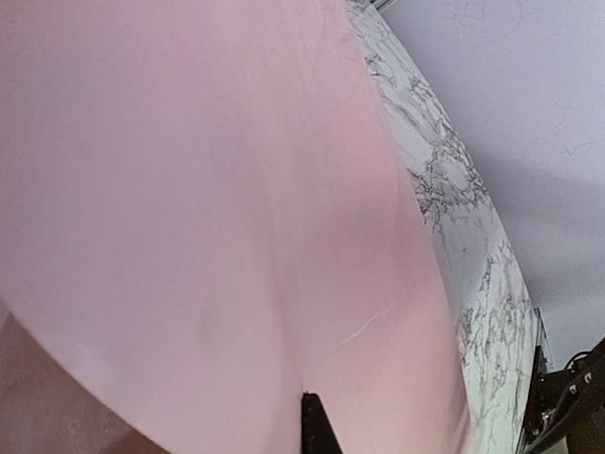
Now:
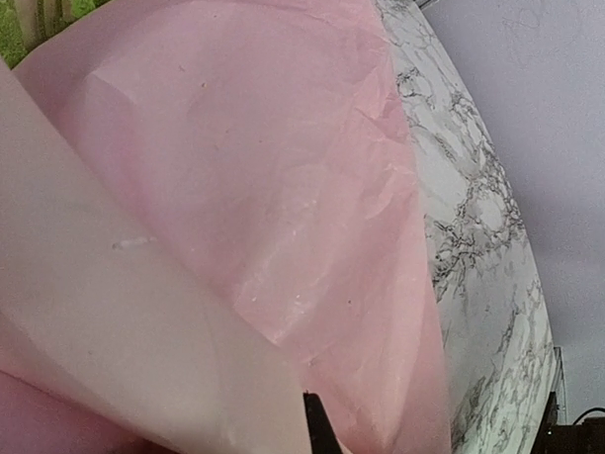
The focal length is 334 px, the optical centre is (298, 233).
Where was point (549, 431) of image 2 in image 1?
[541, 379]
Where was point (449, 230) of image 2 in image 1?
[420, 179]
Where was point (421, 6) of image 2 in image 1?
[378, 8]
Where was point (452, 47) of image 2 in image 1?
[408, 43]
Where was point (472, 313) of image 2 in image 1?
[451, 249]
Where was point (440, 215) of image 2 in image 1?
[411, 165]
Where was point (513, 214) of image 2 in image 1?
[476, 181]
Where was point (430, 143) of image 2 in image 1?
[396, 112]
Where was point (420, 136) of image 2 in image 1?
[387, 106]
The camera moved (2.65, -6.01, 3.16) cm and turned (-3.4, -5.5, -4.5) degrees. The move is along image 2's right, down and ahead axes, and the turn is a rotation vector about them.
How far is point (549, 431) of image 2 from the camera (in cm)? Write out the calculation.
Match in image 1: (541, 379)
Lens distortion: too large to triangulate
Depth by eye ≈ 34.6 cm
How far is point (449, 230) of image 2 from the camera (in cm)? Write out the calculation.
Match in image 1: (420, 179)
Lens distortion: too large to triangulate
Depth by eye ≈ 27.3 cm
